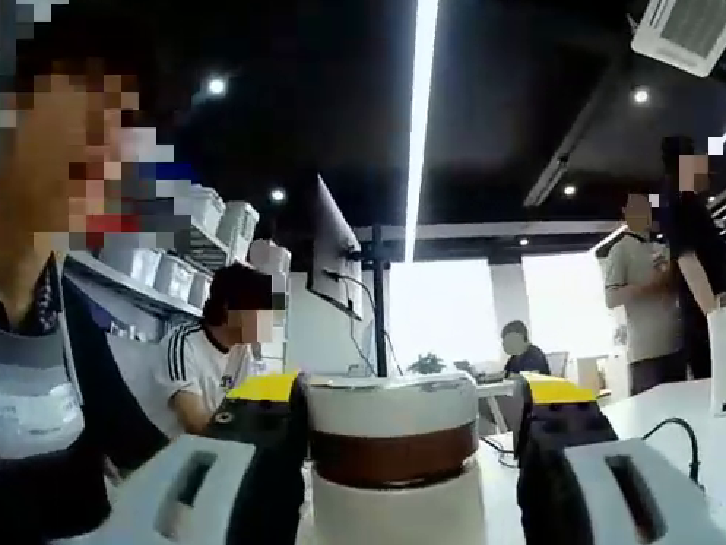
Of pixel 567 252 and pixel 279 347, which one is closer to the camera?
pixel 279 347

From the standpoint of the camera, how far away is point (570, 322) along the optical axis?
3.944 m

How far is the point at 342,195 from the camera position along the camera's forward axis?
3.455 meters

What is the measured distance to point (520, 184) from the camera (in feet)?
10.319

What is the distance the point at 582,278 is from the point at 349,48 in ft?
15.425

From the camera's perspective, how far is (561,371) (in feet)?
6.949

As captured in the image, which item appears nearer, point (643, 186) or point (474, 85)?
point (474, 85)

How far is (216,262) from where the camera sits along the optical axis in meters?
2.367

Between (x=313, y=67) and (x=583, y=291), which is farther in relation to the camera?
(x=583, y=291)

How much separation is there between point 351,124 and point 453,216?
203.7 centimetres

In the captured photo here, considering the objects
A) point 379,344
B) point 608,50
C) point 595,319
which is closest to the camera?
point 379,344

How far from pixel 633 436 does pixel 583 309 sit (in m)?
4.655

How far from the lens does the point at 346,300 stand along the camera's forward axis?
3.267 ft

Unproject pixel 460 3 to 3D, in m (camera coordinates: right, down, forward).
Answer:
(0.559, -1.698, 1.328)

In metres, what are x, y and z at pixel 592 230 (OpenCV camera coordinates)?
(3.422, -0.562, 3.683)

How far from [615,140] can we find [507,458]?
3.330 metres

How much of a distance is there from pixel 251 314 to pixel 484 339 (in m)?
3.956

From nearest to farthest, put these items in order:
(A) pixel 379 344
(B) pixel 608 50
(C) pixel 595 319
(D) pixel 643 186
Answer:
(A) pixel 379 344, (B) pixel 608 50, (D) pixel 643 186, (C) pixel 595 319

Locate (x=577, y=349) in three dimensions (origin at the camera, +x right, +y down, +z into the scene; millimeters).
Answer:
(3179, 1287, 3764)

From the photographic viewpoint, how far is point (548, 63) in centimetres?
161.6

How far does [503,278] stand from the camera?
14.447 feet

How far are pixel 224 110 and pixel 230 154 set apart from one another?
60.3cm

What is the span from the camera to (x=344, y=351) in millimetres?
3907
